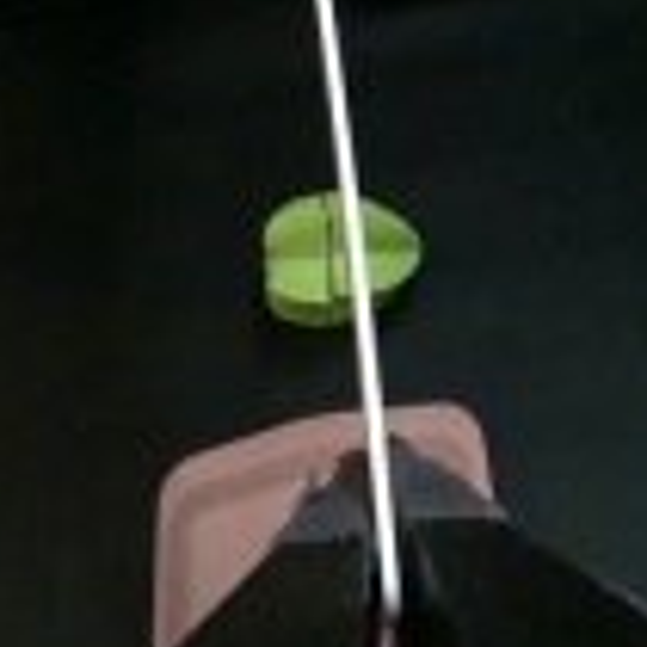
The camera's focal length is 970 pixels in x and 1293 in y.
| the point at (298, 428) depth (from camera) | 0.448 m |
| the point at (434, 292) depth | 0.477 m |
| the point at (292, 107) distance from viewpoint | 0.565 m |
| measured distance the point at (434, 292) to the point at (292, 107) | 0.141 m |
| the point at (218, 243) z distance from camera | 0.522 m |
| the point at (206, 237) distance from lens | 0.526 m |
